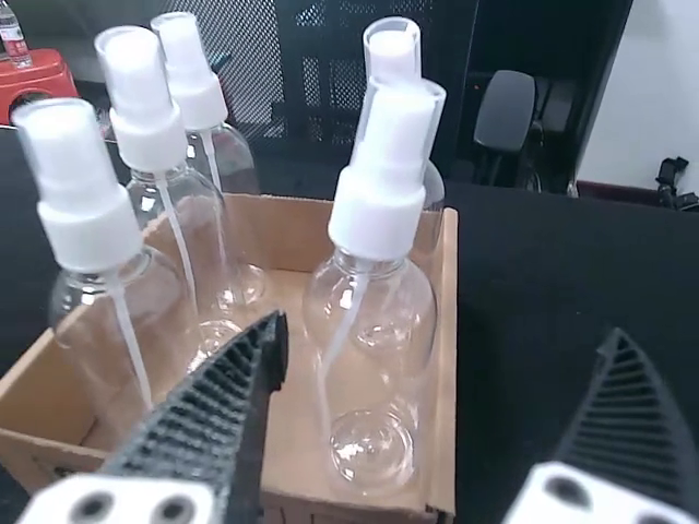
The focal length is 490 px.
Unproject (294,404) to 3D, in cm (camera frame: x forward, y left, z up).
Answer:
(22.7, 2.3, -6.8)

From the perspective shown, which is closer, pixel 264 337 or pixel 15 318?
pixel 264 337

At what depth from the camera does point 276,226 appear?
0.279 meters

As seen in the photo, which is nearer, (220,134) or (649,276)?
(220,134)

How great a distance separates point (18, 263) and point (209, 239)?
19.0 centimetres

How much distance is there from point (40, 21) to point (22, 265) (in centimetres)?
118.9

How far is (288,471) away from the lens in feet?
0.660

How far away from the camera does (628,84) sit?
1.568 m

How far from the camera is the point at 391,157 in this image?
12.1 centimetres

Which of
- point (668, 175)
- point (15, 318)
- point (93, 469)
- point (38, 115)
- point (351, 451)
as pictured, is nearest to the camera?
point (38, 115)

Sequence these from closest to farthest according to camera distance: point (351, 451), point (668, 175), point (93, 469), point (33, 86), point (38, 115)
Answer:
point (38, 115)
point (93, 469)
point (351, 451)
point (33, 86)
point (668, 175)

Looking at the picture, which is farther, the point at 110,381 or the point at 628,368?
the point at 110,381

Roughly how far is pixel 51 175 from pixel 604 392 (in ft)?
0.443

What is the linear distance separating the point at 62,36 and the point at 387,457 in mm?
1430

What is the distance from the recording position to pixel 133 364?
164 mm

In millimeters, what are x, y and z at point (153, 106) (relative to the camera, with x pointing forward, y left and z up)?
(161, 62, 49)

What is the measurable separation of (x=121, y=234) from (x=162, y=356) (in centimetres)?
4.8

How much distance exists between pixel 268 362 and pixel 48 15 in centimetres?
144.6

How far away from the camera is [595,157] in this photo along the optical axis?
68.35 inches

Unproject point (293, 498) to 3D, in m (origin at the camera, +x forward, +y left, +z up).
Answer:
(0.146, 0.015, -0.071)

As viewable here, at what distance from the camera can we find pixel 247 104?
0.578 metres

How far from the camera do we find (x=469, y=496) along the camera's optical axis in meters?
0.192

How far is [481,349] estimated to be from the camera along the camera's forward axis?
24.9 centimetres
